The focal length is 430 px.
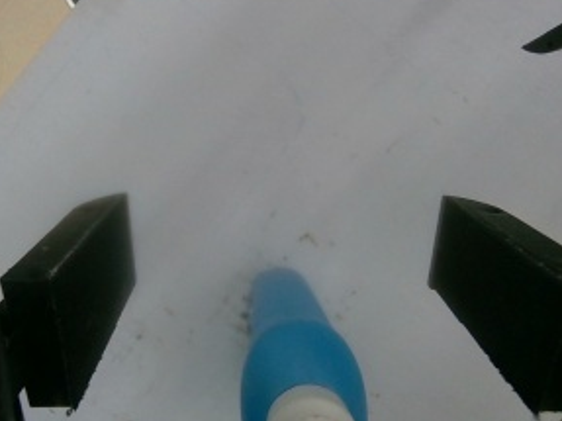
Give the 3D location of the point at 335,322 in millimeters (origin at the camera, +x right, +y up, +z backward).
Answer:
(42, -87, -338)

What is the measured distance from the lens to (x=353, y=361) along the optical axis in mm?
180

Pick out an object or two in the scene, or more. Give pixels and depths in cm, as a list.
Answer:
- bottle (304, 361): 17.0 cm

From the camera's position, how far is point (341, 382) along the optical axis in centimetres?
16.6

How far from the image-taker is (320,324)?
0.608 ft

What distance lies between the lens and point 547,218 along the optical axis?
13.72 inches

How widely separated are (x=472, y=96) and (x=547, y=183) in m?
0.088

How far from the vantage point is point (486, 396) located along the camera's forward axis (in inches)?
13.63

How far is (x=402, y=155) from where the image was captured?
1.119 ft

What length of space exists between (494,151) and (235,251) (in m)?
0.216

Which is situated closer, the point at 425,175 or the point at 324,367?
the point at 324,367

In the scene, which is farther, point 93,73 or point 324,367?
point 93,73

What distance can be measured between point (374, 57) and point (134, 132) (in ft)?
0.651

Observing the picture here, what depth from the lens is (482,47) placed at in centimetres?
34.5

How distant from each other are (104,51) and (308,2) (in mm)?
166

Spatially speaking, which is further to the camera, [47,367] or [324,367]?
[324,367]

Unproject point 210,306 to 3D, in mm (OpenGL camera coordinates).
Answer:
(-56, -75, -331)

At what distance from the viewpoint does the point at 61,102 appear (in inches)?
12.71
